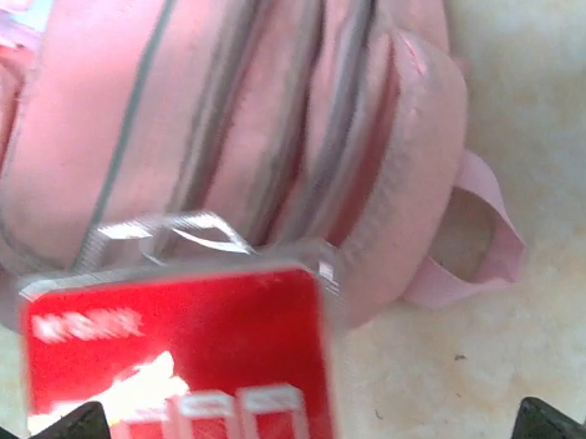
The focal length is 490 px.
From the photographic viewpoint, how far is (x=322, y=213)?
8.22 inches

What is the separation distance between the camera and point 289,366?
0.116m

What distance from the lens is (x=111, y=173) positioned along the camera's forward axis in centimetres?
25.8

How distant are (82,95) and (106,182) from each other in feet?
0.188

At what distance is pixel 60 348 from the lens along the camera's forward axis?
125 mm

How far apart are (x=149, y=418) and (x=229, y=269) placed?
0.043m

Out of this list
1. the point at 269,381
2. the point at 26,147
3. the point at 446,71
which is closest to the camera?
the point at 269,381

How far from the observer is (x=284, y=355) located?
0.383 ft

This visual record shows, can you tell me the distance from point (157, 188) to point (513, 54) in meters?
0.183

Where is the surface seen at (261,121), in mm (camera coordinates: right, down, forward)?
(-14, -44, 224)

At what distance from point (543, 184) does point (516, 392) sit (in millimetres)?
93

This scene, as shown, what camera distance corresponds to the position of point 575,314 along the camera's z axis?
196 mm

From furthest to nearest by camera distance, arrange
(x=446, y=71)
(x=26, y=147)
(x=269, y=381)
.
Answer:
(x=26, y=147) > (x=446, y=71) > (x=269, y=381)

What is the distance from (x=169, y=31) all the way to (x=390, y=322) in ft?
0.598

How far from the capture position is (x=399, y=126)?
0.194 m

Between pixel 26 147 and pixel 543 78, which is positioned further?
pixel 26 147

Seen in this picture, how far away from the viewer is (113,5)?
27.7cm

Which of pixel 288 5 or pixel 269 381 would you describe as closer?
pixel 269 381

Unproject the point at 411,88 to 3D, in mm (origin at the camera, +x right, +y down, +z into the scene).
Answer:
(47, -52, 195)

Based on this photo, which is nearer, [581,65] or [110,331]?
[110,331]

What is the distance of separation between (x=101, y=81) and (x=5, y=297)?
0.243m

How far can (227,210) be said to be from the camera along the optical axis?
0.743 ft

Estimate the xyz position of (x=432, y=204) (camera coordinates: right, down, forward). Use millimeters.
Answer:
(58, -6, 201)
